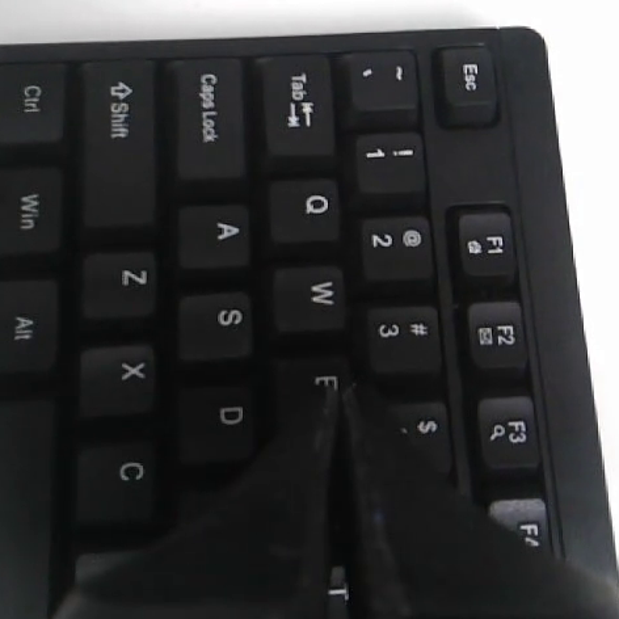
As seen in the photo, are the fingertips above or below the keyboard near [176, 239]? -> Below.
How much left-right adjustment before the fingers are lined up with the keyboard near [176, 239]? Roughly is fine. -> 33 mm to the left.
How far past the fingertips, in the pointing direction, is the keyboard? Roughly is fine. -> Approximately 26 mm.
